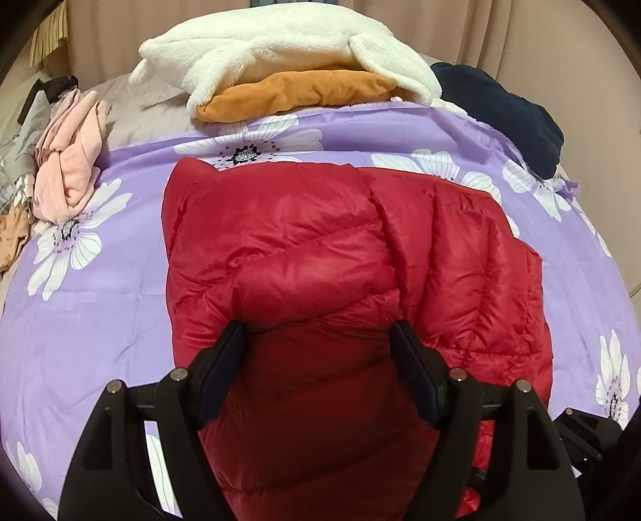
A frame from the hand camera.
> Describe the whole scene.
A folded, puffy quilted item lies on a flowered sheet, with two black gripper fingers reaching over it from the bottom of the view. Behind it are a fluffy white plush item and some folded or bundled fabrics, with more cloth heaped at the left. Curtains hang in the background.
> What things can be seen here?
A red quilted item, a purple flowered sheet, a white plush item, orange, navy, pink, grey and tan cloth items, curtains and black gripper fingers are in view.
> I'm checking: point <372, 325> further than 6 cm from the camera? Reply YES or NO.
YES
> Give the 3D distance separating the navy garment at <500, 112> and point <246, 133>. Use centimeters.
about 47.5 cm
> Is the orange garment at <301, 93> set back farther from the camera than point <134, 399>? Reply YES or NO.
YES
